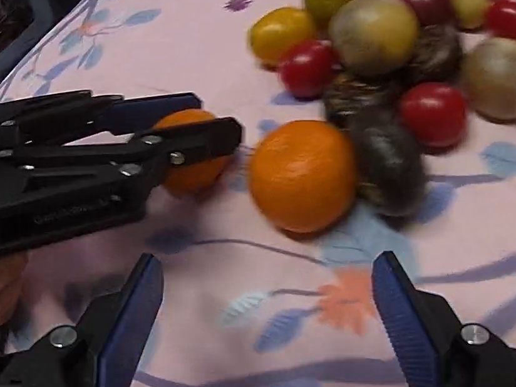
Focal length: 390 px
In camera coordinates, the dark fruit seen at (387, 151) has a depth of 5.2in.
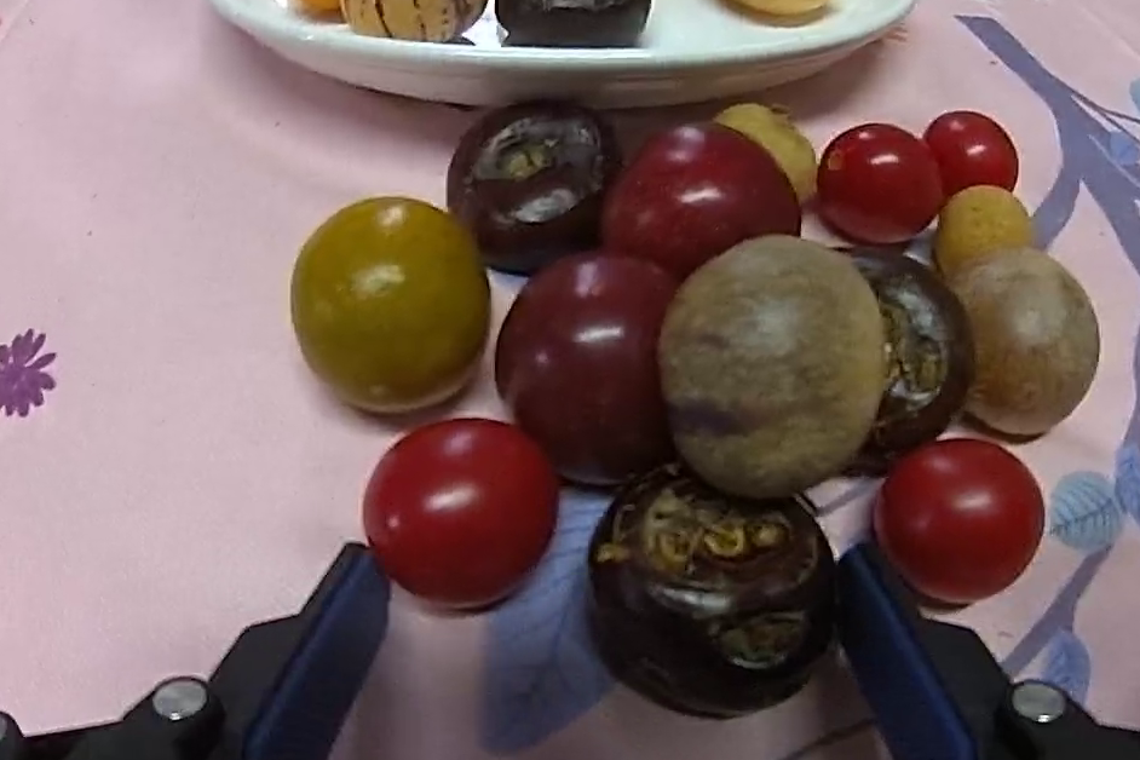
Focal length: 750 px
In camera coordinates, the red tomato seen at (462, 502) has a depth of 4.2in.
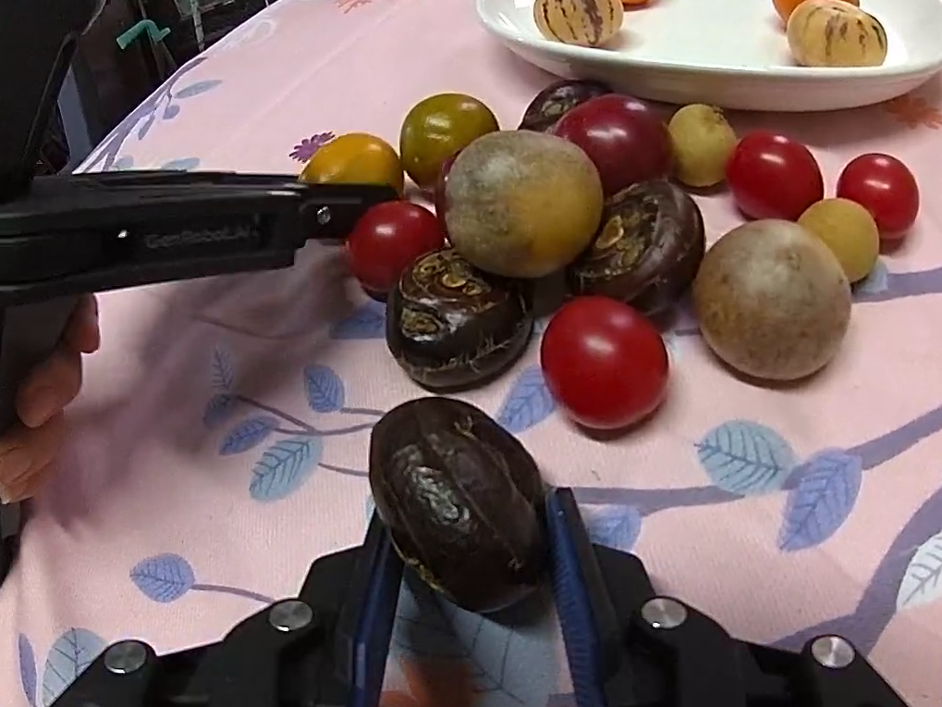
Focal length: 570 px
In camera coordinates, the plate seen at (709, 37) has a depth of 9.2in.
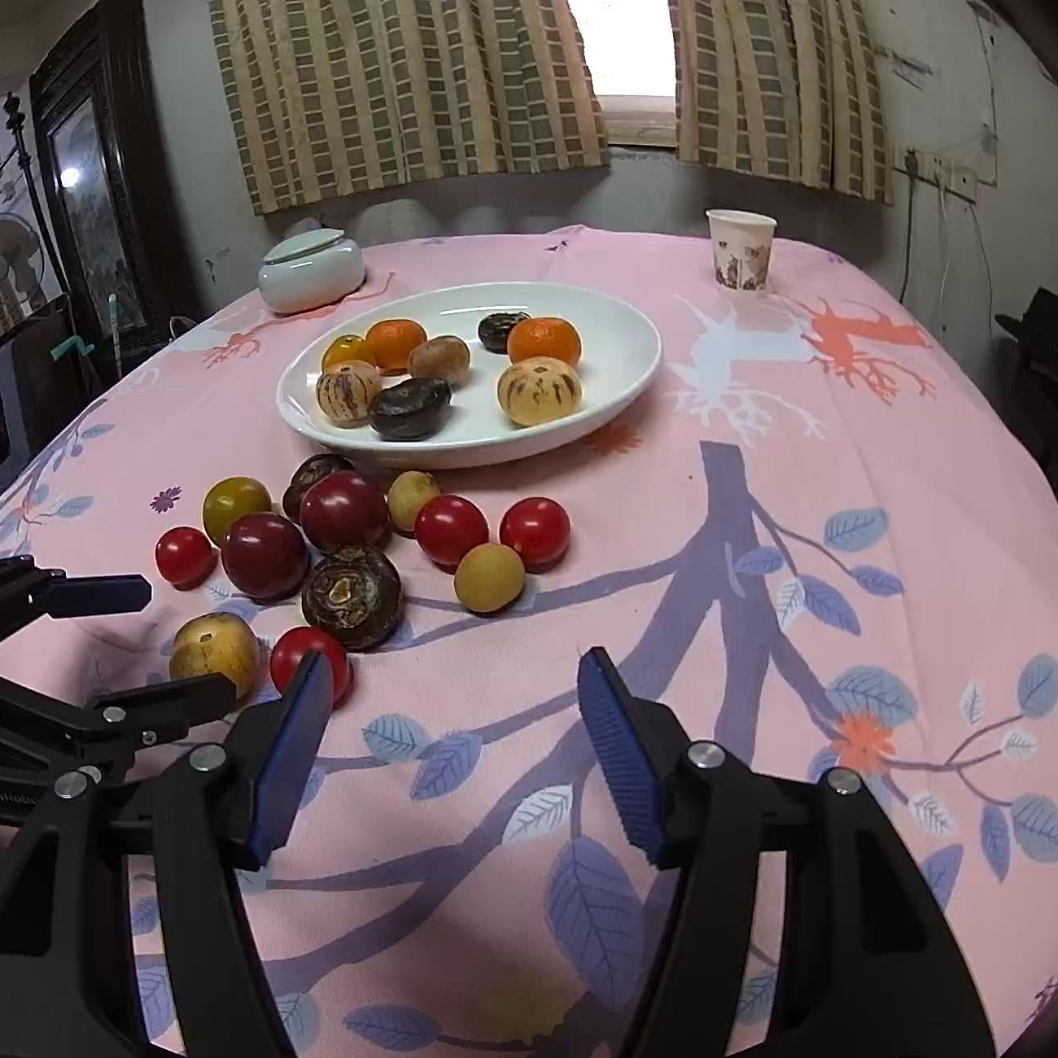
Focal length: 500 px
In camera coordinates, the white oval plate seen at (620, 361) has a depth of 12.1in.
